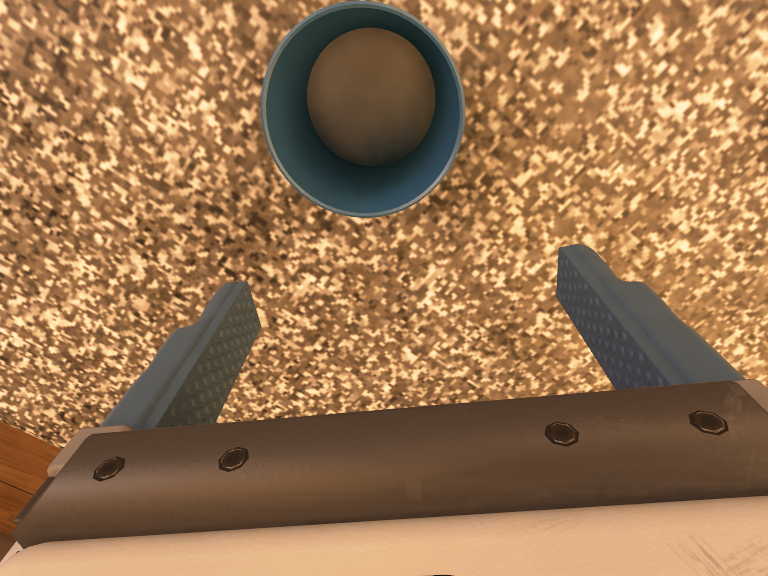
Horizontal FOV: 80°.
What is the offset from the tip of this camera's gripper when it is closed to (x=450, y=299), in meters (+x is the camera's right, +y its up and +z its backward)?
(0.036, -0.007, -0.127)

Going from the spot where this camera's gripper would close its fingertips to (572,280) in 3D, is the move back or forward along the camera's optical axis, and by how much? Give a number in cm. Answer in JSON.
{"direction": "back", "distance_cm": 2.0}

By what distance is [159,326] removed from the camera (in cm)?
30.5

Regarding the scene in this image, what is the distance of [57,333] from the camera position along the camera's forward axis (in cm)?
31.0

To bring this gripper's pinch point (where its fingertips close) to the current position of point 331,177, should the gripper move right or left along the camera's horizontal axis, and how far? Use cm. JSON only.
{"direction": "left", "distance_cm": 3.1}

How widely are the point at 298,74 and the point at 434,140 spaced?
67 millimetres

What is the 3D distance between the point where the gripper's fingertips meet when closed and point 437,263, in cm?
11.9

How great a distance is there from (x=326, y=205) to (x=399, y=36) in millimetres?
95

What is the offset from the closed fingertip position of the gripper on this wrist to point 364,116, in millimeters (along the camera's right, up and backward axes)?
(-16, 87, -68)

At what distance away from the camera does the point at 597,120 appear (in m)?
0.24

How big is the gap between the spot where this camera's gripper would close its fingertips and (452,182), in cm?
11.4

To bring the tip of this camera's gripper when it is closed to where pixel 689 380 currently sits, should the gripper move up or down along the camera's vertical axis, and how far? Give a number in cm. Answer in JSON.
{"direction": "down", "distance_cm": 1.8}

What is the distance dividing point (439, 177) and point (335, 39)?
0.309ft

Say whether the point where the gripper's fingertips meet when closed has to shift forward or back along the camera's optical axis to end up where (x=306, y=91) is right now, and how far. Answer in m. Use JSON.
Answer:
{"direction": "forward", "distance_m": 0.061}

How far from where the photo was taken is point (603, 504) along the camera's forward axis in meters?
0.06

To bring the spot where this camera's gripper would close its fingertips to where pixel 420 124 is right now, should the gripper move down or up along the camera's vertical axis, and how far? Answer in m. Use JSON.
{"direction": "up", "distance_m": 0.084}

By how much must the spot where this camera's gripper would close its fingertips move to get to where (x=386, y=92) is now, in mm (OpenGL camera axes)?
(-5, 97, -62)

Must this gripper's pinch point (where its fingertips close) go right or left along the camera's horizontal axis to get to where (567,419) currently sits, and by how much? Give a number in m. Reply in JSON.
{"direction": "right", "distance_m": 0.022}

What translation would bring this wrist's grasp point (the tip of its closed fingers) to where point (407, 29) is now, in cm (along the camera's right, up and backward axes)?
(0.3, 10.1, -1.4)

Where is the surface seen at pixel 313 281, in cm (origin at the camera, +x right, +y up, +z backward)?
(-4.4, 0.4, -28.7)
